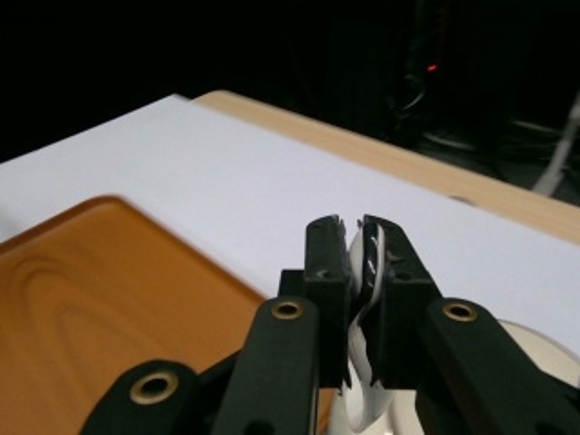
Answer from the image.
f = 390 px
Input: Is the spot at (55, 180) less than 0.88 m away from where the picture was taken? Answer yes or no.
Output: Yes.
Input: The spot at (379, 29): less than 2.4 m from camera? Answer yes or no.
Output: Yes.
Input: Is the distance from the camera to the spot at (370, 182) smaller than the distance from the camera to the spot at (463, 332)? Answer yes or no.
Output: No.
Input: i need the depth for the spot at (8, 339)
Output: About 0.341 m.
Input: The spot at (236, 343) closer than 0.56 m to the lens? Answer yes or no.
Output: Yes.
